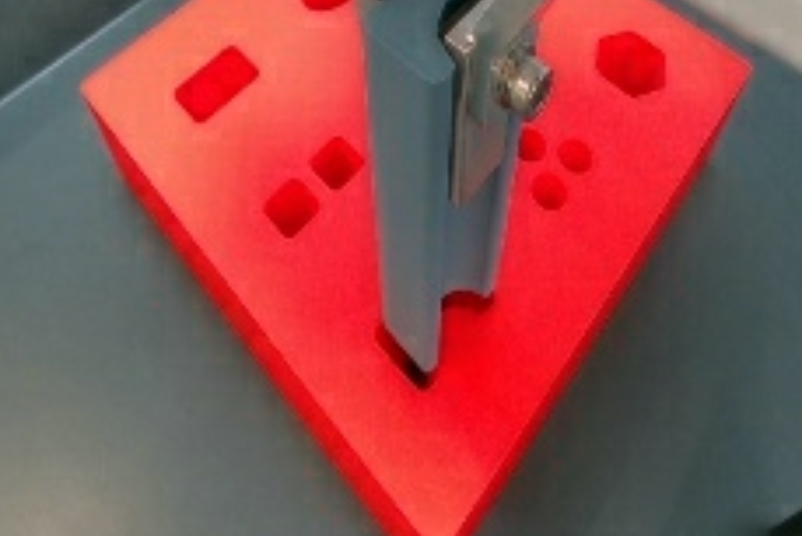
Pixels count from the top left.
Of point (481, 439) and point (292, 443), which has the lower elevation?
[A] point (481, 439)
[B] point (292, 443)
B
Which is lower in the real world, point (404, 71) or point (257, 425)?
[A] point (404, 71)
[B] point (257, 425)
B
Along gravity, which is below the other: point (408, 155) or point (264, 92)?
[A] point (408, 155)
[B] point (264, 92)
B
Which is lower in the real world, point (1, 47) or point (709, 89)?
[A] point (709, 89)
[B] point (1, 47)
B
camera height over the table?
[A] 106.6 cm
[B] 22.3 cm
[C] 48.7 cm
B
